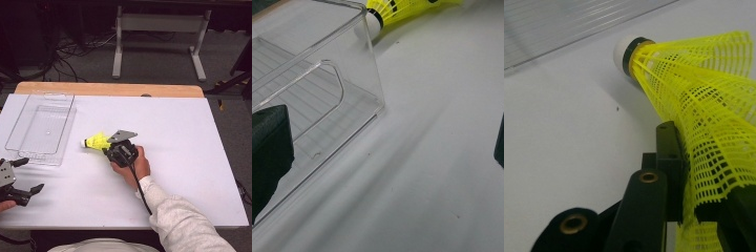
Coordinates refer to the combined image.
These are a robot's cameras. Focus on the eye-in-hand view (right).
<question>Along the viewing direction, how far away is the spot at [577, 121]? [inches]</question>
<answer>about 6.0 in</answer>
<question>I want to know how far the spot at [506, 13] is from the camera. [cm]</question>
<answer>about 23.5 cm</answer>
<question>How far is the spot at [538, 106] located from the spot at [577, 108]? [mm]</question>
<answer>about 27 mm</answer>
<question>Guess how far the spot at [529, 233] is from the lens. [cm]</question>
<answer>about 11.6 cm</answer>
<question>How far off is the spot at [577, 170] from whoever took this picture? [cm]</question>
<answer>about 13.2 cm</answer>
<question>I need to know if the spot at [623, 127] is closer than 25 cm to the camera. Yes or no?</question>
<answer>yes</answer>
